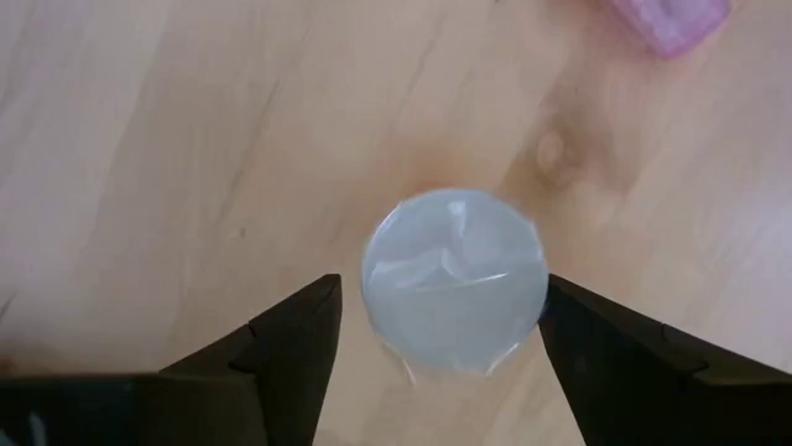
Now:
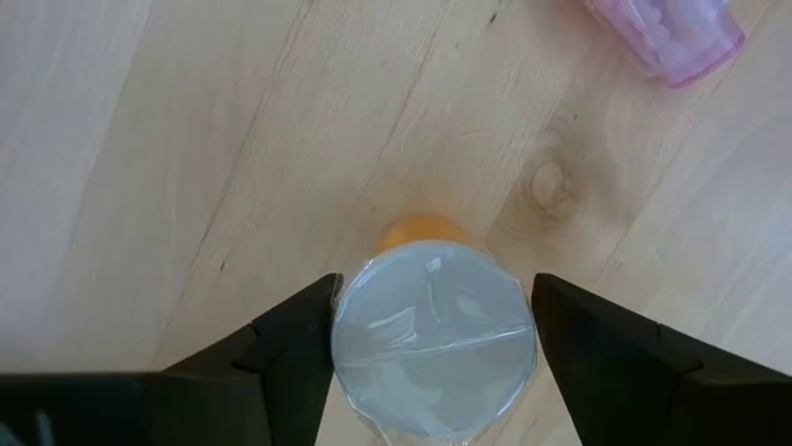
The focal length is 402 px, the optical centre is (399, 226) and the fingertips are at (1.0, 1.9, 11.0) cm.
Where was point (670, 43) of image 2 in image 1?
[663, 16]
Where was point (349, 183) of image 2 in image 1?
[360, 161]
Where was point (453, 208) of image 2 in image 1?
[459, 180]
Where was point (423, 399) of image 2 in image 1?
[446, 333]
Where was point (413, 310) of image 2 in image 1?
[435, 251]
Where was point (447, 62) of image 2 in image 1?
[454, 41]
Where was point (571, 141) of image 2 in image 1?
[571, 112]
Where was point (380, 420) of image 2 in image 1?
[404, 352]
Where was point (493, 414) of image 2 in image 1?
[508, 346]
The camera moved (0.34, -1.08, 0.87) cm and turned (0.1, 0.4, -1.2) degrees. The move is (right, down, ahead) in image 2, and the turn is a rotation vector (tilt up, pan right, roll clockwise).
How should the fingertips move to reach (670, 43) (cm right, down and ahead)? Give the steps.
In image 1: (663, 16)
Lens distortion: small
Corrected for the turn = (663, 16) rotated by (-0.1, -0.4, 1.2) degrees = (663, 23)
Shift in y = 23 - 43 = -20 px
Pixels from centre = 23 - 226 = -203 px
Depth = (focal length * move down - pixels from centre * move ahead) / shift = (402 * (-1.08) - (-203) * 0.87) / (-20) = (-434.16 - (-176.61)) / (-20) = -257.55 / (-20) = 12.9 cm
Right of the camera = (x - centre x) * depth / focal length = (670 - 399) * 12.9 / 402 = 8.7 cm
Down from the camera = (y - centre y) * depth / focal length = (43 - 226) * 12.9 / 402 = -5.9 cm
From the fingertips = (right, down, depth) - fingertips = (8.7, -5.9, 12.9) - (1.0, 1.9, 11.0) = (7.7, -7.8, 1.9) cm
Between the fingers? no
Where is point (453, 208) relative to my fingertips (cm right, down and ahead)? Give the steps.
In image 1: (459, 180)
Lens distortion: small
Corrected for the turn = (459, 180) rotated by (-0.1, -0.4, 1.2) degrees = (457, 182)
Shift in y = 182 - 208 = -26 px
Pixels from centre = 182 - 226 = -44 px
Depth = (focal length * move down - pixels from centre * move ahead) / shift = (402 * (-1.08) - (-44) * 0.87) / (-26) = (-434.16 - (-38.28)) / (-26) = -395.88 / (-26) = 15.2 cm
Right of the camera = (x - centre x) * depth / focal length = (453 - 399) * 15.2 / 402 = 2.0 cm
Down from the camera = (y - centre y) * depth / focal length = (208 - 226) * 15.2 / 402 = -0.7 cm
From the fingertips = (right, down, depth) - fingertips = (2.0, -0.7, 15.2) - (1.0, 1.9, 11.0) = (1.0, -2.6, 4.2) cm
Between the fingers? no
